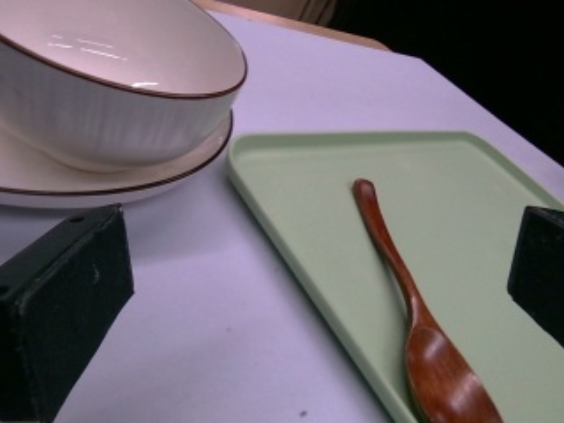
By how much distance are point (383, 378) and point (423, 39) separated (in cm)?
131.2

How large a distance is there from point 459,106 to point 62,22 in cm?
54.7

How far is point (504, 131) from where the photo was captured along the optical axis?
0.59 m

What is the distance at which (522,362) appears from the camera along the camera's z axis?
219 millimetres

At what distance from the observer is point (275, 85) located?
356mm

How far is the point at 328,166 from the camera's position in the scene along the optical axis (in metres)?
0.28

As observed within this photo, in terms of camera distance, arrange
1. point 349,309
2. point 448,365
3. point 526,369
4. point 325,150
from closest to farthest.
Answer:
point 448,365, point 349,309, point 526,369, point 325,150

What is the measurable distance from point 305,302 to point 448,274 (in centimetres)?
11.6

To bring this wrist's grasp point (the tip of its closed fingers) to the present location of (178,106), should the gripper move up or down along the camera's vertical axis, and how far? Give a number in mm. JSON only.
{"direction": "up", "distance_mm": 44}

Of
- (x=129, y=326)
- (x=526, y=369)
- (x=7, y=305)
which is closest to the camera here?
(x=7, y=305)

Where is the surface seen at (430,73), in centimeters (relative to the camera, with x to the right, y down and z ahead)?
(25.4, -23.6, 65.2)

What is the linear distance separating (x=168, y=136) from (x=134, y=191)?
0.99 inches

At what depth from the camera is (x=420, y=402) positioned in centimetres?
15.8

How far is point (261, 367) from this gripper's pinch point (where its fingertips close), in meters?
0.07

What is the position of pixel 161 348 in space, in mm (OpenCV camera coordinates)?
(-46, 52, 144)

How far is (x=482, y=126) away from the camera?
21.97 inches

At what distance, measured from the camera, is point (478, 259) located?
27.8 centimetres

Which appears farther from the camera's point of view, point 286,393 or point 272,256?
point 272,256

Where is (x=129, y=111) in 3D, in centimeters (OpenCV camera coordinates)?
(-5.1, -3.3, 12.7)

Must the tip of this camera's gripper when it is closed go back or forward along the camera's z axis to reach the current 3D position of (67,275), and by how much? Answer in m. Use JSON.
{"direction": "back", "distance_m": 0.049}

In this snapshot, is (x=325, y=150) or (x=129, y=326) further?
(x=325, y=150)

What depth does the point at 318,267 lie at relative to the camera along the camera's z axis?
0.675ft

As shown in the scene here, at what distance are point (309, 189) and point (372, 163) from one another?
0.09m

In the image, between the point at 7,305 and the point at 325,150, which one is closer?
the point at 7,305

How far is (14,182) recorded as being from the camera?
0.16 meters

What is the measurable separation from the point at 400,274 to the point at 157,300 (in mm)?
131

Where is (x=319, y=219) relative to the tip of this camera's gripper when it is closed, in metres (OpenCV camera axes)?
(0.014, -0.003, 0.122)
